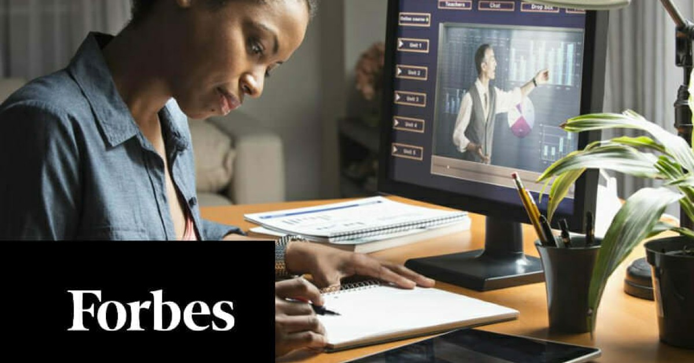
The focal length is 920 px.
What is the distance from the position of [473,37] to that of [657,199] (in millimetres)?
460

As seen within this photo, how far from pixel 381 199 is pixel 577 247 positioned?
0.69 metres

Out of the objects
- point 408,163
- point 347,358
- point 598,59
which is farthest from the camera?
point 408,163

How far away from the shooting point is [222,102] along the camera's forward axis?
3.75 feet

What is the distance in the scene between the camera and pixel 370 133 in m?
3.68

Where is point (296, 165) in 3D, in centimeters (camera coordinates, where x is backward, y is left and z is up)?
(-439, 24, 8)

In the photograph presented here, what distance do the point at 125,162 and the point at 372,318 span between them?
359mm

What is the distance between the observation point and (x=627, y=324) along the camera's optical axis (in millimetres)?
1076

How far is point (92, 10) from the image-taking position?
3.95 meters

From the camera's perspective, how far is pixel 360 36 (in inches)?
159

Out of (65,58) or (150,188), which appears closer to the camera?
(150,188)

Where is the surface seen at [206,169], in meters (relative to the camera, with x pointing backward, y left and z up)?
(-3.34, 0.51, 0.05)

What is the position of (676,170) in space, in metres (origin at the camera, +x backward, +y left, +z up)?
(-0.98, -0.35, 0.01)

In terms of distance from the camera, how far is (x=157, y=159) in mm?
1179

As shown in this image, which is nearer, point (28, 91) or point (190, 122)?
point (28, 91)

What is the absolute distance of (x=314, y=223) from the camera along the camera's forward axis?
1.55 meters

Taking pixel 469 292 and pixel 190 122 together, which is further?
pixel 190 122

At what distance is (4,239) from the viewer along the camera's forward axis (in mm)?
1000

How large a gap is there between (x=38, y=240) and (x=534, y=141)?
0.64 metres

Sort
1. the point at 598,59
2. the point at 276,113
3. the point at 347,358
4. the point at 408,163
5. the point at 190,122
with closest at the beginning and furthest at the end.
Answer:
1. the point at 347,358
2. the point at 598,59
3. the point at 408,163
4. the point at 190,122
5. the point at 276,113

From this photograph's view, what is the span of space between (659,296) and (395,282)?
36cm

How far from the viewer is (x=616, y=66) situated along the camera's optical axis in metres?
2.45

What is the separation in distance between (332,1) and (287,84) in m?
0.45
